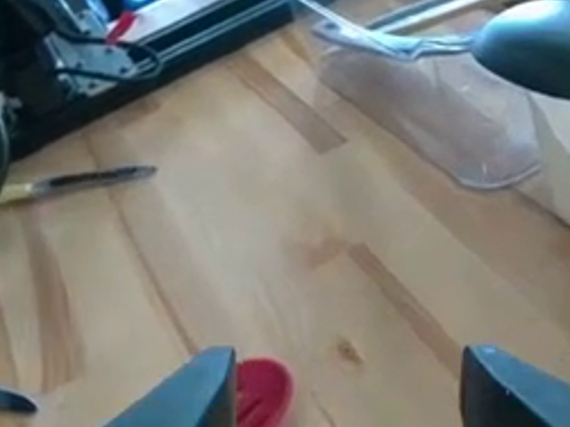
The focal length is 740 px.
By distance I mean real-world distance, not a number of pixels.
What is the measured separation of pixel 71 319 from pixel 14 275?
80 mm

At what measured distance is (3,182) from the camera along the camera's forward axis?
579mm

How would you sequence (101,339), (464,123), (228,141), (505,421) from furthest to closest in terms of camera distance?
(228,141) > (464,123) > (101,339) > (505,421)

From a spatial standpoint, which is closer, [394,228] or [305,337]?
[305,337]

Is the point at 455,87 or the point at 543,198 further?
the point at 455,87

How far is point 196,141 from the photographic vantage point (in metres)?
0.586

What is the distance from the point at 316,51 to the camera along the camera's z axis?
0.644 m

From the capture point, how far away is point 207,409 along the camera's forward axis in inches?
3.21

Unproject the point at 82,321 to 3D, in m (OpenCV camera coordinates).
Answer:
(-0.127, 0.068, 0.463)

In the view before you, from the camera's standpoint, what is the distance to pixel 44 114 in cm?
64.7

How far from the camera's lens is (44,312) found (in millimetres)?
482

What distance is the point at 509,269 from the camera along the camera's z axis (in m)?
0.398

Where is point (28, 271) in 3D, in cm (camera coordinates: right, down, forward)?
(-18.0, 4.1, 52.0)

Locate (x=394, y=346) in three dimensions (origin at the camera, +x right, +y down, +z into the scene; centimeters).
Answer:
(5.7, 6.9, 38.0)

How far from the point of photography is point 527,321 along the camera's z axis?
1.208ft

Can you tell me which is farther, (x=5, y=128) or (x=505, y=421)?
(x=5, y=128)

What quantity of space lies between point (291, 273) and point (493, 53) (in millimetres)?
179

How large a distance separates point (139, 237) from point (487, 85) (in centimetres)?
26.6

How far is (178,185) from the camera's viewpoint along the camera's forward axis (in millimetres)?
549

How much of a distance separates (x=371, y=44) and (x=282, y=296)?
19.0 centimetres

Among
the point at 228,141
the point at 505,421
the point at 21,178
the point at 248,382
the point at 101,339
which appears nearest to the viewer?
the point at 505,421

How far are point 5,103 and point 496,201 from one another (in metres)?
0.416

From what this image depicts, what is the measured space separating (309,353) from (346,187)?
5.38 inches
